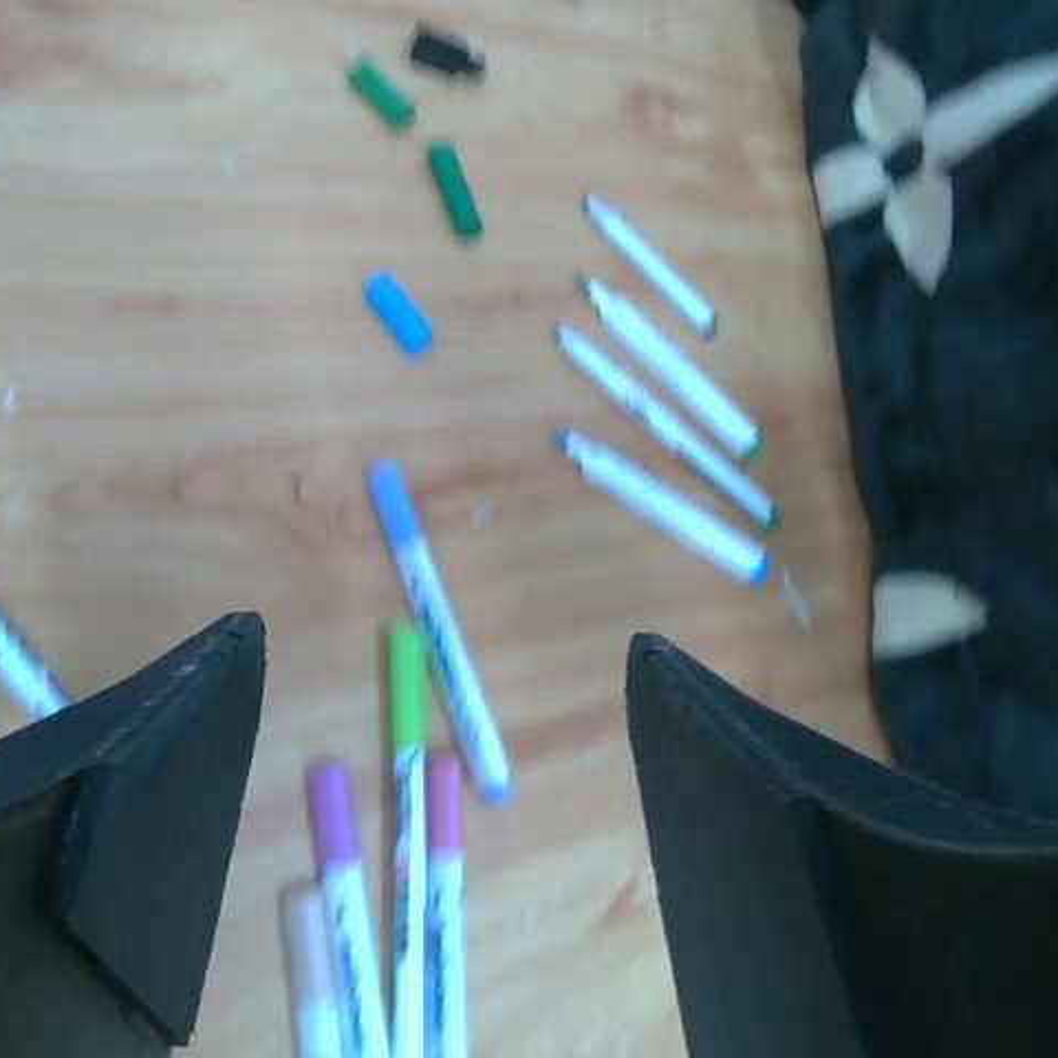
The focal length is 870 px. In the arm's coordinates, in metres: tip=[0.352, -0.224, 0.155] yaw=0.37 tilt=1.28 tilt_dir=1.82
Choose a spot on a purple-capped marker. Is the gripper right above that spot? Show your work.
Purple-capped marker: at (331, 787)
Going straight down, the gripper lands at: (268, 746)
Gap right in the image: about 0.019 m
Gap up in the image: about -0.013 m
Image right, in the arm's axes = (cos(yaw), sin(yaw)) = (cos(0.37), sin(0.37)) = (0.932, 0.362)
Image up, in the arm's axes = (-sin(yaw), cos(yaw)) = (-0.362, 0.932)
Move = gap right * image right + gap up * image up = 0.019 * (0.932, 0.362) + (-0.013) * (-0.362, 0.932) = (0.022, -0.005) m
Goal = tip + move = (0.352, -0.224) + (0.022, -0.005) = (0.374, -0.229) m
Length of the move = sqrt(0.022^2 + (-0.005)^2) = 0.023 m
Lined up (within 0.02 m)? 0.023 >= 0.02, so no
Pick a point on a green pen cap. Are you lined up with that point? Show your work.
Green pen cap: at (404, 640)
Going straight down, the gripper lands at: (268, 746)
Gap right in the image: about 0.039 m
Gap up in the image: about 0.037 m
Image right, in the arm's axes = (cos(yaw), sin(yaw)) = (cos(0.37), sin(0.37)) = (0.932, 0.362)
Image up, in the arm's axes = (-sin(yaw), cos(yaw)) = (-0.362, 0.932)
Move = gap right * image right + gap up * image up = 0.039 * (0.932, 0.362) + 0.037 * (-0.362, 0.932) = (0.023, 0.049) m
Goal = tip + move = (0.352, -0.224) + (0.023, 0.049) = (0.375, -0.175) m
Length of the move = sqrt(0.023^2 + 0.049^2) = 0.054 m
Lined up (within 0.02 m)? 0.054 >= 0.02, so no
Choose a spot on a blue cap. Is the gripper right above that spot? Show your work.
Blue cap: at (391, 494)
Going straight down, the gripper lands at: (268, 746)
Gap right in the image: about 0.031 m
Gap up in the image: about 0.089 m
Image right, in the arm's axes = (cos(yaw), sin(yaw)) = (cos(0.37), sin(0.37)) = (0.932, 0.362)
Image up, in the arm's axes = (-sin(yaw), cos(yaw)) = (-0.362, 0.932)
Move = gap right * image right + gap up * image up = 0.031 * (0.932, 0.362) + 0.089 * (-0.362, 0.932) = (-0.003, 0.094) m
Goal = tip + move = (0.352, -0.224) + (-0.003, 0.094) = (0.349, -0.130) m
Length of the move = sqrt((-0.003)^2 + 0.094^2) = 0.094 m
Lined up (within 0.02 m)? 0.094 >= 0.02, so no
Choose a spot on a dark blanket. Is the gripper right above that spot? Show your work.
Dark blanket: at (968, 122)
Going straight down, the gripper lands at: (268, 746)
Gap right in the image: about 0.277 m
Gap up in the image: about 0.296 m
Image right, in the arm's axes = (cos(yaw), sin(yaw)) = (cos(0.37), sin(0.37)) = (0.932, 0.362)
Image up, in the arm's axes = (-sin(yaw), cos(yaw)) = (-0.362, 0.932)
Move = gap right * image right + gap up * image up = 0.277 * (0.932, 0.362) + 0.296 * (-0.362, 0.932) = (0.151, 0.376) m
Goal = tip + move = (0.352, -0.224) + (0.151, 0.376) = (0.503, 0.152) m
Length of the move = sqrt(0.151^2 + 0.376^2) = 0.405 m
Lined up (within 0.02 m)? 0.405 >= 0.02, so no
